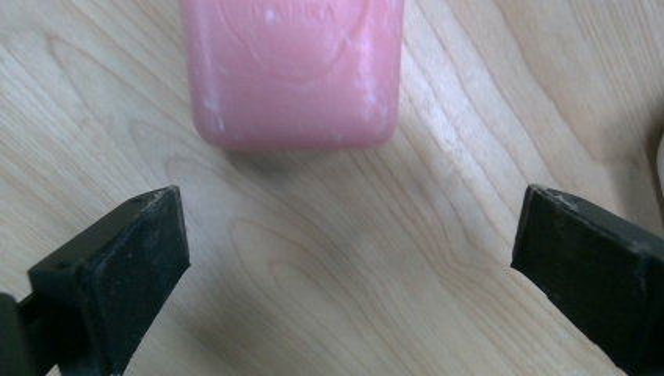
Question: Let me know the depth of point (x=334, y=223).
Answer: Somewhere near 12.4 centimeters.

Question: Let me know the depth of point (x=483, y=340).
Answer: Somewhere near 14.8 centimeters.

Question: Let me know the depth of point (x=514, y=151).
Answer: Somewhere near 12.1 centimeters.

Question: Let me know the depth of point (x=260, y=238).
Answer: Somewhere near 12.4 centimeters.

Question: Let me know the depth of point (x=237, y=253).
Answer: Somewhere near 12.4 centimeters.

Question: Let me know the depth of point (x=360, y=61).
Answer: Somewhere near 7.5 centimeters.

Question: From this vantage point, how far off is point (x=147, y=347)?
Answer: Point (x=147, y=347) sits about 13.5 centimeters away.

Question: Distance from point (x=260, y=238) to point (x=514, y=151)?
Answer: Just about 9.6 centimeters.

